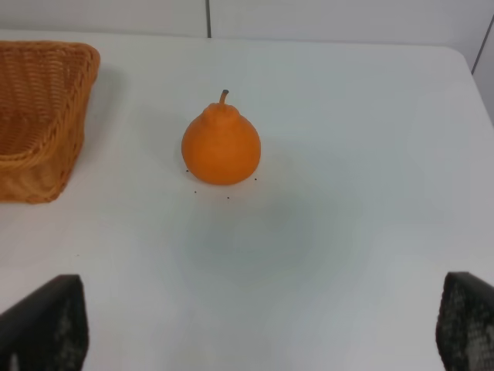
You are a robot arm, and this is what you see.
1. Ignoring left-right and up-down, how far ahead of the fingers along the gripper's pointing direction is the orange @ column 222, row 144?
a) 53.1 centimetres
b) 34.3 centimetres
b)
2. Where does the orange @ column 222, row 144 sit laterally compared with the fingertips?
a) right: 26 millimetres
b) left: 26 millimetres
b)
